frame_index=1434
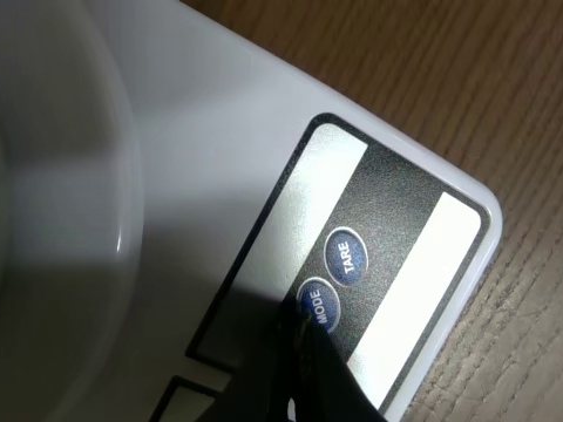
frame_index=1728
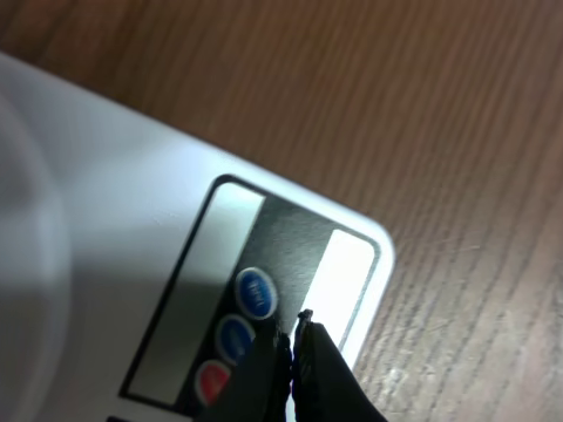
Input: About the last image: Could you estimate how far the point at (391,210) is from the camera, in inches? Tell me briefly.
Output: Roughly 5.4 in.
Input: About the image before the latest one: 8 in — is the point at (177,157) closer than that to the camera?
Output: Yes.
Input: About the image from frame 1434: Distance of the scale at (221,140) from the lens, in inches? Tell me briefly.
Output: The depth is 3.5 in.
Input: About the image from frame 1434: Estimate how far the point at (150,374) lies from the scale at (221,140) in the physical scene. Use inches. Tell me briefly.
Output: Roughly 2.3 in.
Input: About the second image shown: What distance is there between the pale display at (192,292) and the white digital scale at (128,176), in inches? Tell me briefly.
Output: It comes to 1.5 in.
